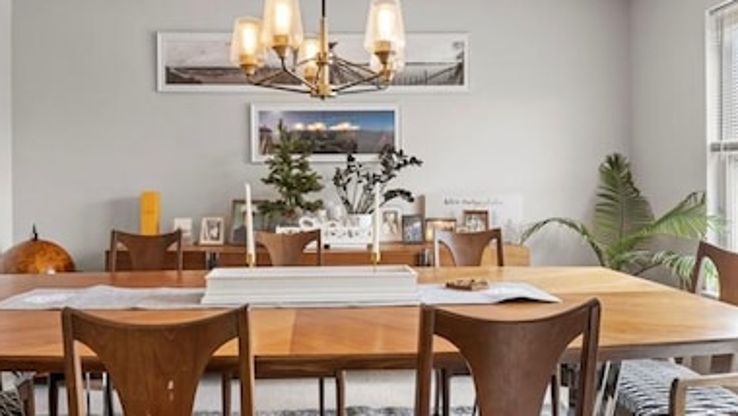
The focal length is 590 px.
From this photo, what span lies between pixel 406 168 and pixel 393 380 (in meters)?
1.46

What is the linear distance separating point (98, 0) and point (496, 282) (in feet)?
11.2

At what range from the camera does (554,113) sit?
14.2 ft

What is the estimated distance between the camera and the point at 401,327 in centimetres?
156

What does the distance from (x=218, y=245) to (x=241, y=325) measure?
114 inches

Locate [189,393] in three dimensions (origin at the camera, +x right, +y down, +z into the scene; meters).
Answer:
(-0.33, 0.34, 1.08)

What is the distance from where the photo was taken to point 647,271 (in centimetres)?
405

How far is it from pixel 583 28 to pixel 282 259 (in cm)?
291

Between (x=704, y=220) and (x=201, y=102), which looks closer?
(x=704, y=220)

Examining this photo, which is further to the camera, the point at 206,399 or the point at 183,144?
the point at 183,144

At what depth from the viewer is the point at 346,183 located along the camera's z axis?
160 inches

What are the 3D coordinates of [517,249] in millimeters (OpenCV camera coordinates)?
(937, 263, 3829)

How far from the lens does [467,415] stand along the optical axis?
3.10 m

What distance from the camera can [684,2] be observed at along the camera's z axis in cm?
369

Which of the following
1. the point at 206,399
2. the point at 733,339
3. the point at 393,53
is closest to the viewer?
the point at 733,339

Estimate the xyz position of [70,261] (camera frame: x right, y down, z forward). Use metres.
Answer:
(-1.94, 0.35, 3.72)

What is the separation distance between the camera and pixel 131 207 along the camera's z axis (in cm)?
408

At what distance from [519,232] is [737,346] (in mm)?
2776

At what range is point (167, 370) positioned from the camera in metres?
1.06

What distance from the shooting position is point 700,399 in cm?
200

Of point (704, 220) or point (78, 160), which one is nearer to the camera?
point (704, 220)

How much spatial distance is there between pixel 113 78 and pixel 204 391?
223 centimetres

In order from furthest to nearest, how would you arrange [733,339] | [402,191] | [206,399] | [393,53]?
[402,191] → [206,399] → [393,53] → [733,339]
